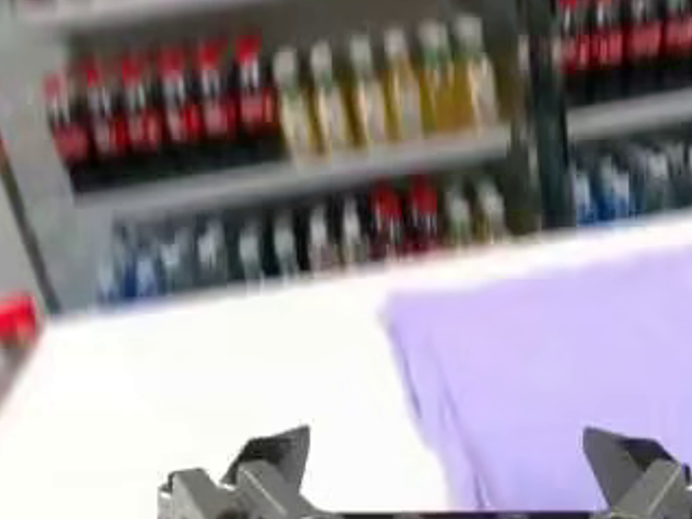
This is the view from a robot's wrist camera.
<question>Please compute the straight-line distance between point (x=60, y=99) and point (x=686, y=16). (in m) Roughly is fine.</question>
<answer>1.1</answer>
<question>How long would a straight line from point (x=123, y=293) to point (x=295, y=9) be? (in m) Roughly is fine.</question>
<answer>0.6</answer>
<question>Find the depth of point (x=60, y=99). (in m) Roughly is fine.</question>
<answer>1.3</answer>
